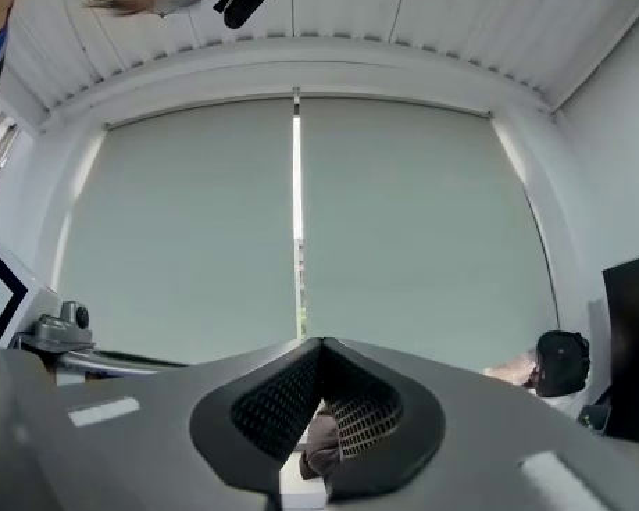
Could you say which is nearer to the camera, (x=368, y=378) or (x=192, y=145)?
(x=368, y=378)

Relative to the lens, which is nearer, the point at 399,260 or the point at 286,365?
the point at 286,365

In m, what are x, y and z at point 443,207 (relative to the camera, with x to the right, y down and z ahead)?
(0.742, -0.274, 1.115)

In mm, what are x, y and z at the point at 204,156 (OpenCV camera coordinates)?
(-711, -600, 1107)

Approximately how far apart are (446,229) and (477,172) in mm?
594

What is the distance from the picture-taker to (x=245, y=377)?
2.56 inches

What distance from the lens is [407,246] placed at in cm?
104.7

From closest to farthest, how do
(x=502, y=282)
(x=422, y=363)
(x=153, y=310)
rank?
(x=422, y=363), (x=153, y=310), (x=502, y=282)

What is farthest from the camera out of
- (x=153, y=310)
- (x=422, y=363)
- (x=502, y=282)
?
(x=502, y=282)

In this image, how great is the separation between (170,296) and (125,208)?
66.7 cm

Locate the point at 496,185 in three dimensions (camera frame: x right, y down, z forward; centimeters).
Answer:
(128.6, -47.9, 119.1)

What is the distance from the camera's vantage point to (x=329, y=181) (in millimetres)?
1110

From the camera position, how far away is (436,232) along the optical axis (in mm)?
1075

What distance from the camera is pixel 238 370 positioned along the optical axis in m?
0.069

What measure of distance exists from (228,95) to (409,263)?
1640 mm

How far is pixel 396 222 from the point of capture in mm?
1074

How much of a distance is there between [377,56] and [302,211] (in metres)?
1.277

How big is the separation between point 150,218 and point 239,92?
1.055 m

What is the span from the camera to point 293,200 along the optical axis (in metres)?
1.071

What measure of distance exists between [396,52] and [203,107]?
149.4cm

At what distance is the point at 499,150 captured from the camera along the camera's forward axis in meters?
1.285

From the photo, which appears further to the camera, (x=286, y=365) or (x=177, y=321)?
(x=177, y=321)

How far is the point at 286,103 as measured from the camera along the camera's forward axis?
1236 mm
